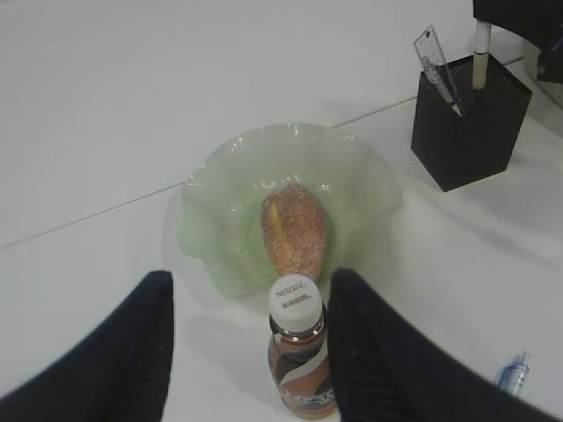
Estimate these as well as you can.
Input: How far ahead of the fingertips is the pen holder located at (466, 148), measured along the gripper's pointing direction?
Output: 35.8 centimetres
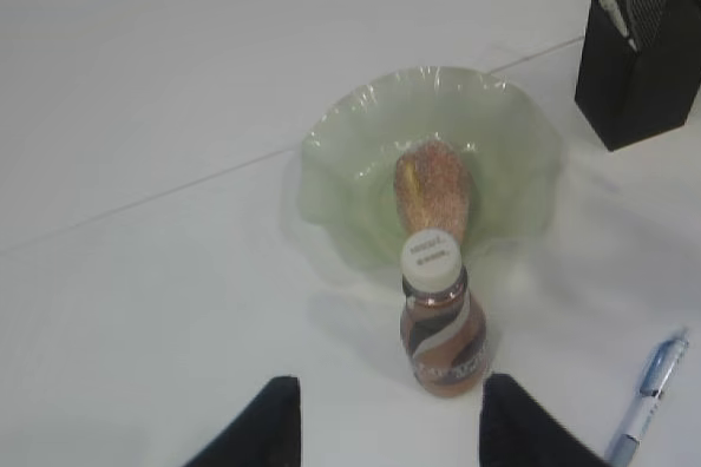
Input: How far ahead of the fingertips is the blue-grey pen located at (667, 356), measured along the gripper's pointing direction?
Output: 26.4 centimetres
